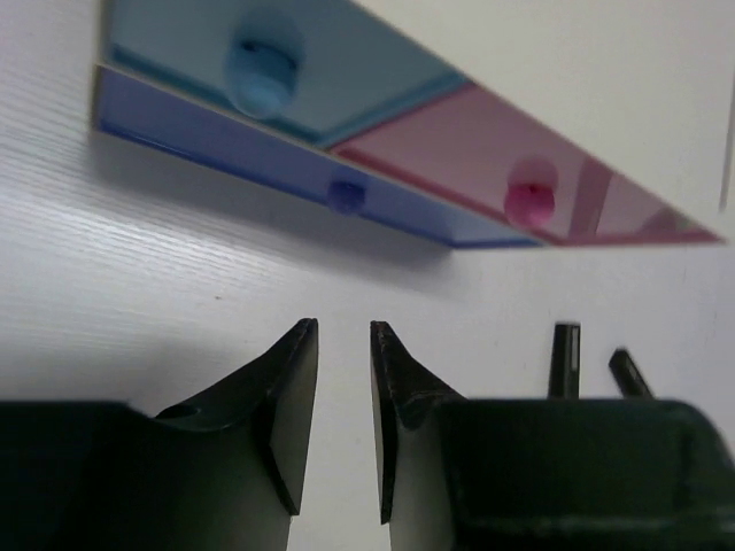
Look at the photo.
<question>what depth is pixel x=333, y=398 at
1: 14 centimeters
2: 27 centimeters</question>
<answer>2</answer>
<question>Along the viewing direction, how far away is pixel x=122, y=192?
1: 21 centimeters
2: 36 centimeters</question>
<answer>1</answer>
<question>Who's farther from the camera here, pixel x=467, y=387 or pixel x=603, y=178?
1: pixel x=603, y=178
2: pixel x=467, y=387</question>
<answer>2</answer>
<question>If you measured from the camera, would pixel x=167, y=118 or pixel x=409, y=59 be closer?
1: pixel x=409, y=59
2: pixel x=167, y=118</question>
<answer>1</answer>
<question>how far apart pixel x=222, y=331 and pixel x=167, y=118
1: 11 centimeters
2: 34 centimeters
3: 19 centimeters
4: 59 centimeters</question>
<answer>1</answer>
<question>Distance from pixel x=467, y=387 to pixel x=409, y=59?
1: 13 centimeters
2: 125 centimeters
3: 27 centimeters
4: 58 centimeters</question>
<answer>3</answer>
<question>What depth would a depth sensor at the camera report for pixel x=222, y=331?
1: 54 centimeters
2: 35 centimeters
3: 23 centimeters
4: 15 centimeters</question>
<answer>3</answer>
